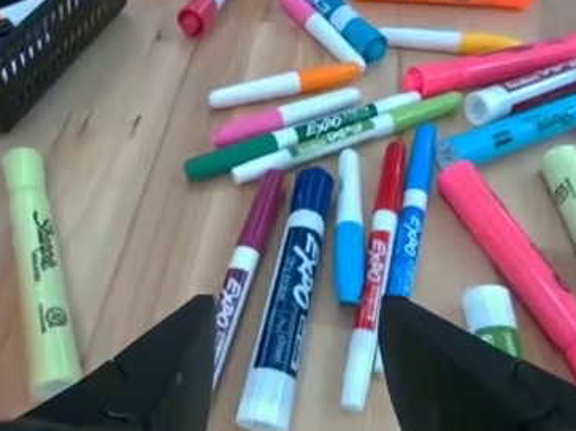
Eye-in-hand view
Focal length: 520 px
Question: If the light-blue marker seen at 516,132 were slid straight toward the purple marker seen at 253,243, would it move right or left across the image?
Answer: left

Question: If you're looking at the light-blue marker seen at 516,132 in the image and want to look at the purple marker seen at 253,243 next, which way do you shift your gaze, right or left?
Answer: left

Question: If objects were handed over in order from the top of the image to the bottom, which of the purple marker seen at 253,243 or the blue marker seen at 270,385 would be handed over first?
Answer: the purple marker

